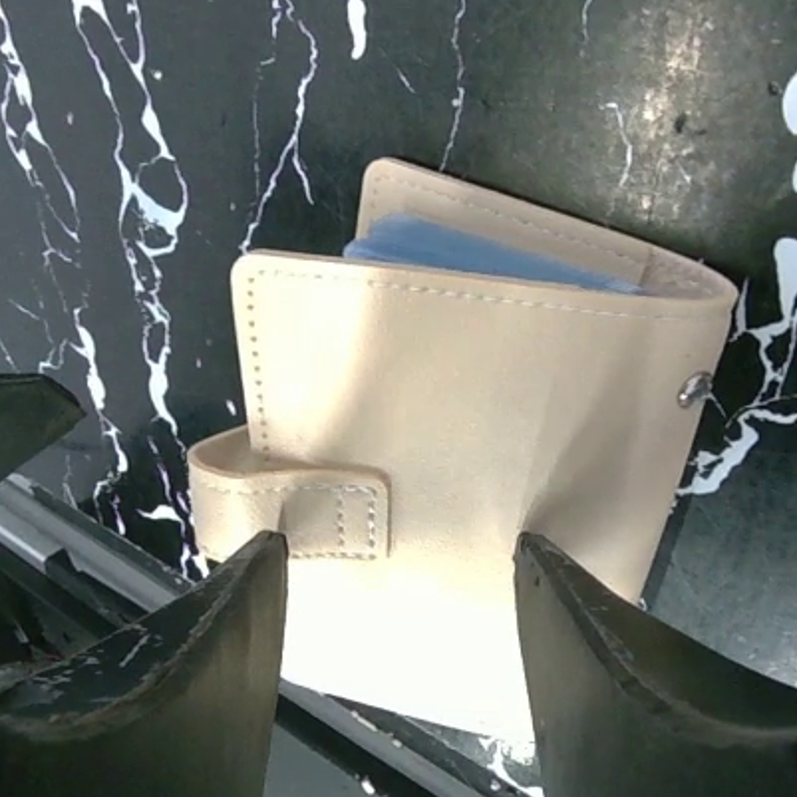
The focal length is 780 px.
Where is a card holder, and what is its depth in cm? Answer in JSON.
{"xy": [438, 412], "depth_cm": 13.7}
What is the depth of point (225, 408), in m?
0.217
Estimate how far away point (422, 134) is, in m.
0.146
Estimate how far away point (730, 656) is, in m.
0.156
